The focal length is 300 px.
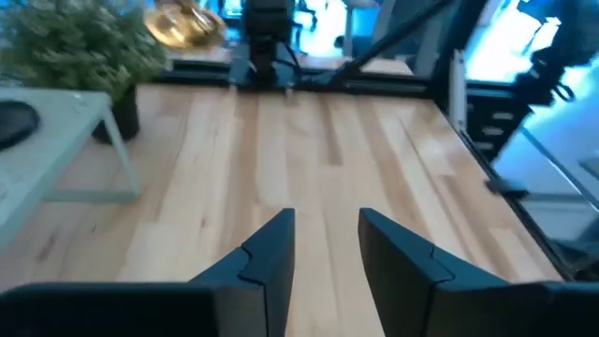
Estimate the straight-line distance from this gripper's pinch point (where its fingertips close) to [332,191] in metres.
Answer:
0.330

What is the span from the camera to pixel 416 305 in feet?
0.212

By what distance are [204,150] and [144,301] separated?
0.460 m

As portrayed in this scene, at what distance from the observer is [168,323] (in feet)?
0.119

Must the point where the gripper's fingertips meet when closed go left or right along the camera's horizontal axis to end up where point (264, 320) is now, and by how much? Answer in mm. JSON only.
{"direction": "left", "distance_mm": 18}

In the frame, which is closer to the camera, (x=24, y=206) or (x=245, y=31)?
(x=24, y=206)

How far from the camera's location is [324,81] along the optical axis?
639mm

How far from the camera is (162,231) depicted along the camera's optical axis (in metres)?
0.359

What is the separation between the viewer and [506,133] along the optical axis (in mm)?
739

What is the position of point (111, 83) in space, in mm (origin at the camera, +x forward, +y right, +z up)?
(348, -220, 102)

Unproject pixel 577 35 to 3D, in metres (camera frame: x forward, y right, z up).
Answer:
(0.610, 0.558, 0.277)

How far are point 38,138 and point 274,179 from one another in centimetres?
26.8

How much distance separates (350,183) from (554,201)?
5.881 ft

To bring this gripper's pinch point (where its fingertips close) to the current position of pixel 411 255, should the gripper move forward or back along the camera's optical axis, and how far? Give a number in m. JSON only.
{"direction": "back", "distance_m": 0.040}

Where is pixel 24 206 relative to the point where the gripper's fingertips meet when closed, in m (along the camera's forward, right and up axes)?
(0.091, -0.195, -0.004)

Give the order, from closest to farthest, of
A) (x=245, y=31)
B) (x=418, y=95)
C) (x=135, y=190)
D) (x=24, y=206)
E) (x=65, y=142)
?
(x=24, y=206) → (x=65, y=142) → (x=135, y=190) → (x=245, y=31) → (x=418, y=95)

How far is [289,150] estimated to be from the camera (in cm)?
49.5

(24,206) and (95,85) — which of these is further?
(95,85)

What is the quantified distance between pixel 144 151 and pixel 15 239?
0.183 meters

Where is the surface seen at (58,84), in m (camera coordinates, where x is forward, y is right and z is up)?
(0.330, -0.267, 0.096)

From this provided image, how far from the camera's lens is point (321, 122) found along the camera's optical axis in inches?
22.28

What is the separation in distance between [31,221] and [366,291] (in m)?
0.395

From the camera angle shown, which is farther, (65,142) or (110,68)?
(110,68)

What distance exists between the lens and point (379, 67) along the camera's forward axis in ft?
2.451

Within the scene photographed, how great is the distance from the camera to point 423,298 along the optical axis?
0.062 m

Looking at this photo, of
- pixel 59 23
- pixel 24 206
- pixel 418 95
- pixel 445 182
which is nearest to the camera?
pixel 24 206

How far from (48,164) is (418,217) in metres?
0.406
